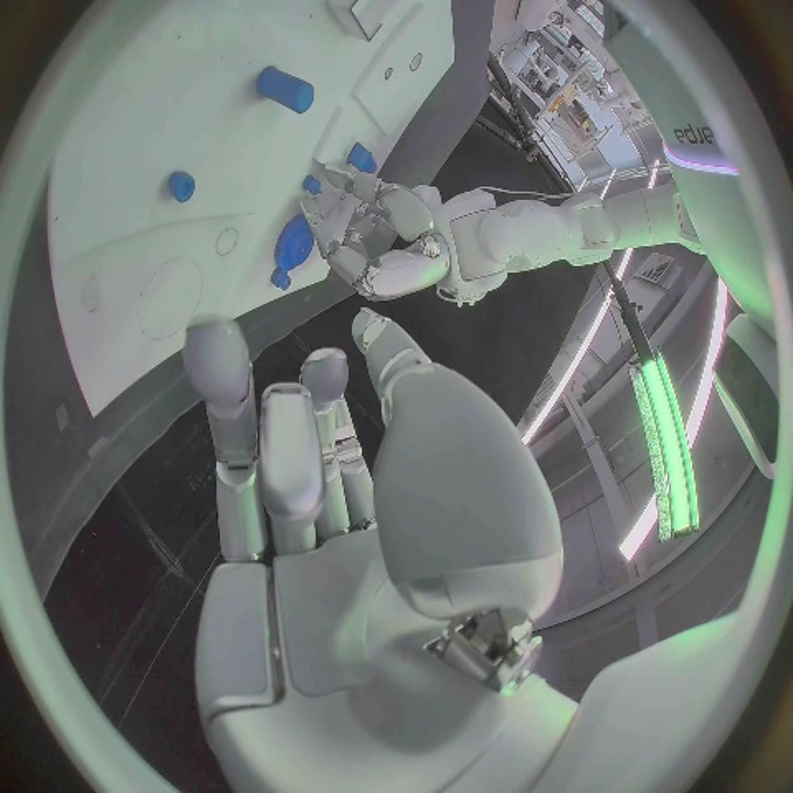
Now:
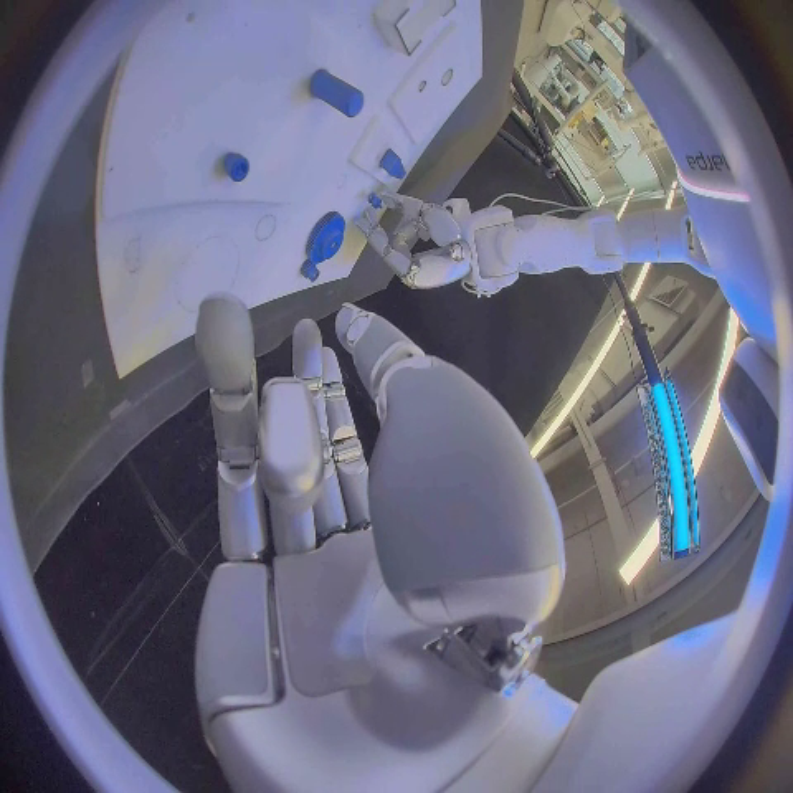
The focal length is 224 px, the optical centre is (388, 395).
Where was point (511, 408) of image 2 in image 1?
[502, 396]
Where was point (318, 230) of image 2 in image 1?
[285, 236]
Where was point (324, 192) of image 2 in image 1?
[288, 196]
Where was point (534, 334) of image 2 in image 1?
[521, 320]
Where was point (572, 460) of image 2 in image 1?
[566, 440]
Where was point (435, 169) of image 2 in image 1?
[410, 160]
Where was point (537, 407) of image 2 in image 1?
[529, 391]
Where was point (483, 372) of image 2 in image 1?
[471, 362]
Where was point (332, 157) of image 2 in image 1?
[293, 158]
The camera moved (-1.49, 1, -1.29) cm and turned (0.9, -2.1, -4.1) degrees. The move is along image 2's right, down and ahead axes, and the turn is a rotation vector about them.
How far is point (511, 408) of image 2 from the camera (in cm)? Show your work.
In image 1: (502, 396)
Lens distortion: too large to triangulate
Depth ≈ 99.8 cm
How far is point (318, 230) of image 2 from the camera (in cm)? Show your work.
In image 1: (285, 236)
Lens distortion: too large to triangulate
Depth ≈ 23.8 cm
